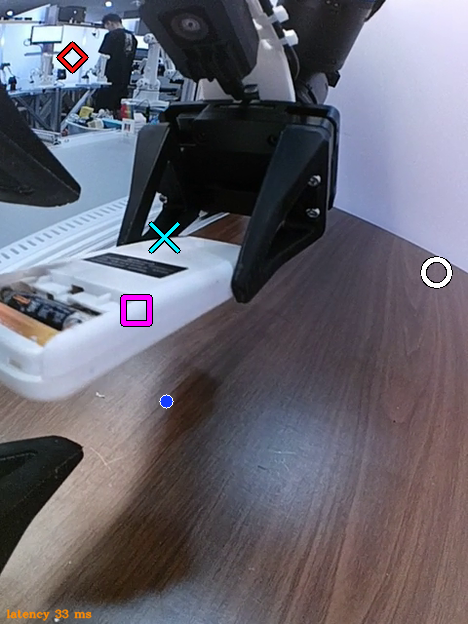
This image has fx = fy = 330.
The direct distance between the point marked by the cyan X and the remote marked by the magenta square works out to 10.5cm.
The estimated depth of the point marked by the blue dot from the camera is 20.2cm.
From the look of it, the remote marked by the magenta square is 7.7cm from the camera.
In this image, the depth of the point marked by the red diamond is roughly 241.6cm.
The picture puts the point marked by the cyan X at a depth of 17.3cm.
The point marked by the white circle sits 46.9cm from the camera.
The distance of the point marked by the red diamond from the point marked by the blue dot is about 391.6cm.
